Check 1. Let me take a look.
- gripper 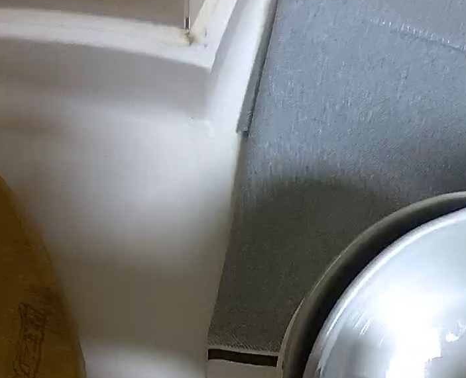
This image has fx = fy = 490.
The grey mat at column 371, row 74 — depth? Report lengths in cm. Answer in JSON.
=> {"answer_cm": 27}
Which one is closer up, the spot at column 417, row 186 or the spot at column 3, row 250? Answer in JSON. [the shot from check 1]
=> {"answer": "spot at column 3, row 250"}
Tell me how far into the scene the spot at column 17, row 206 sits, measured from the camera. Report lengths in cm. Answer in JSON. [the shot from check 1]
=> {"answer_cm": 22}
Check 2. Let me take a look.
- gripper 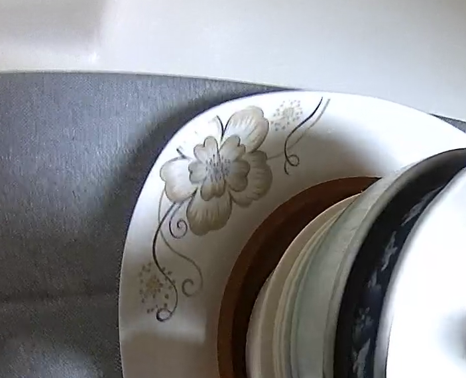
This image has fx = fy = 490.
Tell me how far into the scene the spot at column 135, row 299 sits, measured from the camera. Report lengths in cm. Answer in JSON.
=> {"answer_cm": 17}
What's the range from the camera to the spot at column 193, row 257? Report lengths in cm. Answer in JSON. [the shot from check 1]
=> {"answer_cm": 23}
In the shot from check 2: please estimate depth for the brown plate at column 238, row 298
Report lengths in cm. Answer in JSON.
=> {"answer_cm": 19}
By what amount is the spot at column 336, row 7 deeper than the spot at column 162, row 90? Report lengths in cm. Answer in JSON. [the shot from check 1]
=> {"answer_cm": 5}
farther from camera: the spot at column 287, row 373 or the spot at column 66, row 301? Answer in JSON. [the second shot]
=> {"answer": "spot at column 66, row 301"}
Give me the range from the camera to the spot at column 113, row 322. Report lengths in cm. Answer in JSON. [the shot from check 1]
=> {"answer_cm": 21}
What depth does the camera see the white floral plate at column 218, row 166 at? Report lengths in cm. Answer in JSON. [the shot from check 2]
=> {"answer_cm": 20}
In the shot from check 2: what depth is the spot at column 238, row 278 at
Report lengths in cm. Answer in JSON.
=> {"answer_cm": 19}
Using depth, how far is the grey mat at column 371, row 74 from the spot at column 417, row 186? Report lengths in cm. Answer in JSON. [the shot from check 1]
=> {"answer_cm": 7}
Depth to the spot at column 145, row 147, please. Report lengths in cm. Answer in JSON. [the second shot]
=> {"answer_cm": 22}
